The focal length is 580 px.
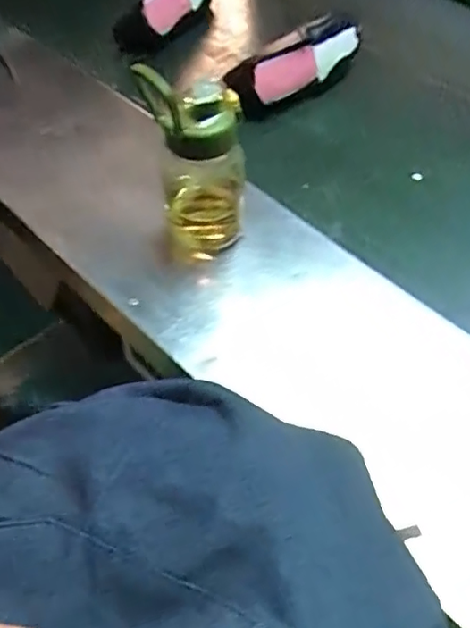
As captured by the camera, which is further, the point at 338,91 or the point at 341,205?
the point at 338,91

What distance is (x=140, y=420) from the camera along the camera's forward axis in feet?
1.479

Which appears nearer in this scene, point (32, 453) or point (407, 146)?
point (32, 453)

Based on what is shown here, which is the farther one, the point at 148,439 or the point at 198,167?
the point at 198,167

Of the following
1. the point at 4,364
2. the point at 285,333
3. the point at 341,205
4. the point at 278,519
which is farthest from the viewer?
the point at 4,364

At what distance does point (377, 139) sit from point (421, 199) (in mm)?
120

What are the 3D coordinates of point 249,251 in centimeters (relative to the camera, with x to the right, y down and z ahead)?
(1.7, -7.1, 66.2)

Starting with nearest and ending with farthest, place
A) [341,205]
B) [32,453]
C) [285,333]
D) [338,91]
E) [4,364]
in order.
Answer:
[32,453], [285,333], [341,205], [338,91], [4,364]

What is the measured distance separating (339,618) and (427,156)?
661 millimetres

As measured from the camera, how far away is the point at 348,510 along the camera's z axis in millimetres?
404

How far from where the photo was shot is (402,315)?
1.923 ft

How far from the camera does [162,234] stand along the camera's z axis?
678mm

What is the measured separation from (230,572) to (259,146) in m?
0.611

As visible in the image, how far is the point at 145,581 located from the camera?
374mm

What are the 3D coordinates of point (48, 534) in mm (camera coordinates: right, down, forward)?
(-126, 149, 388)

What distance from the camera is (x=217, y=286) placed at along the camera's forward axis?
2.102ft

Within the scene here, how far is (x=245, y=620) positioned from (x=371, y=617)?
80 millimetres

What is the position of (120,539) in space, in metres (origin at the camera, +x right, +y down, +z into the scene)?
(-0.077, 0.151, 0.385)

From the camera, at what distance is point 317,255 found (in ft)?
2.125

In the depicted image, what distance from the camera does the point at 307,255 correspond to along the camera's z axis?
649mm

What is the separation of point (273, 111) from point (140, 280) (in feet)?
1.176

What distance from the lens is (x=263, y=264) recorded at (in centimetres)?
65.1

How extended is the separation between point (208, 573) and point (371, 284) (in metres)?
0.353
